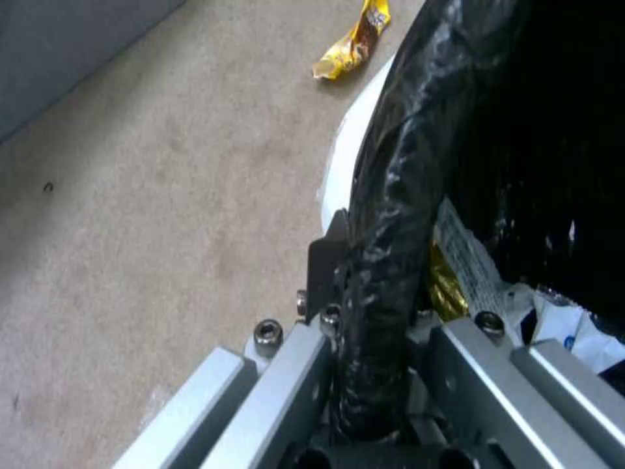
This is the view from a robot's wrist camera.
(1) If I'm looking through this camera, how far away is the point at x=276, y=309?
Solution: It's 43.8 centimeters away.
(2) closest to cam between the point at x=52, y=157 and the point at x=128, y=400?
Solution: The point at x=128, y=400.
(3) Compute the depth of the point at x=43, y=304 in camera coordinates.
Solution: Depth: 47.4 centimeters.
(4) What's the distance to the point at x=233, y=290 from the camera position?
Solution: The depth is 45.6 centimeters.
(5) Can you estimate how far the point at x=52, y=157 is from the point at x=233, y=290?
Solution: Approximately 40.6 centimeters.
(6) Estimate the camera's range to the point at x=210, y=154.
Solution: About 53.8 centimeters from the camera.
